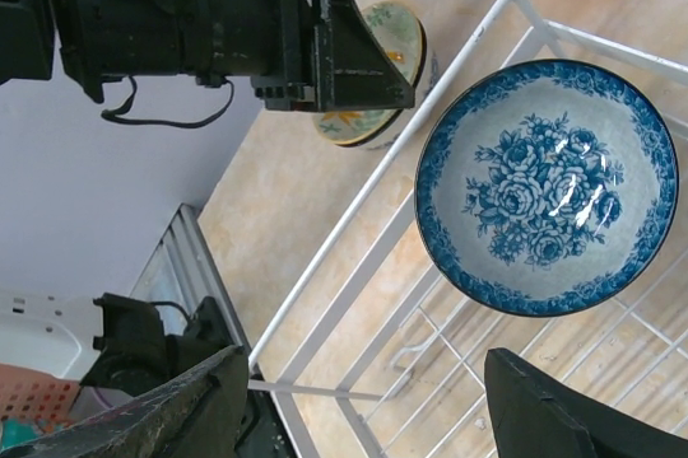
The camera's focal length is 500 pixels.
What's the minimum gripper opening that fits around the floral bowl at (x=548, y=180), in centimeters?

roughly 12 centimeters

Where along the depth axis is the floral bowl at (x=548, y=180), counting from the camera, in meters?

Roughly 0.27 meters from the viewpoint.

